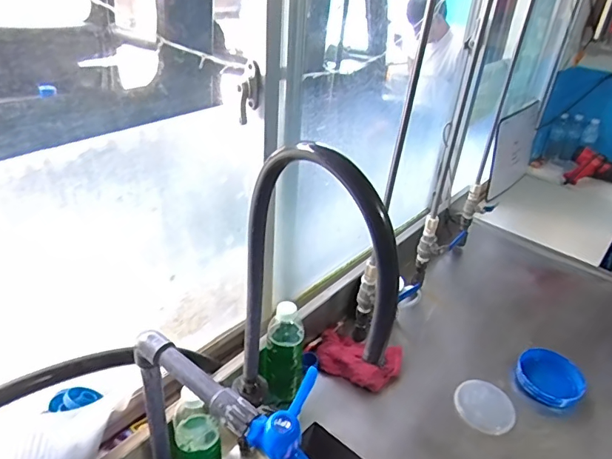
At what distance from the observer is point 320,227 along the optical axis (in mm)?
970

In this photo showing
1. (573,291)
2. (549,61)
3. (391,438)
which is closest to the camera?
(391,438)

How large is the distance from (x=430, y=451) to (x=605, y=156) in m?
1.667

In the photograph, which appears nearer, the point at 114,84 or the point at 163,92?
the point at 114,84

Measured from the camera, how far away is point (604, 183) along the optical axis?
168.8cm

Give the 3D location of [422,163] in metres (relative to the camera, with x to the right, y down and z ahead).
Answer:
(0.313, -0.175, 1.243)

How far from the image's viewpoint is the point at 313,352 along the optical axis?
2.977 ft

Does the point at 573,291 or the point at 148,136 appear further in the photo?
the point at 573,291

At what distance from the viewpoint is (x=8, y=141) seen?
51.1 cm

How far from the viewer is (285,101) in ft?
2.547

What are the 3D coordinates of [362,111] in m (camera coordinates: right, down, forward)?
(0.114, -0.235, 0.929)

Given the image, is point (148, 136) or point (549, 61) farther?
point (549, 61)

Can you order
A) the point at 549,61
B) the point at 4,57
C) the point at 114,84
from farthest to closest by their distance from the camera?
the point at 549,61 → the point at 114,84 → the point at 4,57

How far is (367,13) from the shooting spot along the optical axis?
2686 mm

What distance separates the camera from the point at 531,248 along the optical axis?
1.299m

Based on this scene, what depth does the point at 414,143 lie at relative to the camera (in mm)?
1203

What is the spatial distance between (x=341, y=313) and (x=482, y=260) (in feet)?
1.599

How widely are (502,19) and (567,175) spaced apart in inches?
26.65

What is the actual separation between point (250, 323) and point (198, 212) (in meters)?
0.247

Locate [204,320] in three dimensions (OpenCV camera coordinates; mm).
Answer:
(-186, 168, 868)

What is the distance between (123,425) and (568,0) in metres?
1.864

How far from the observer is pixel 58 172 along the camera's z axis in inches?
22.26

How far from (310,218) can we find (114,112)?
1.456 ft
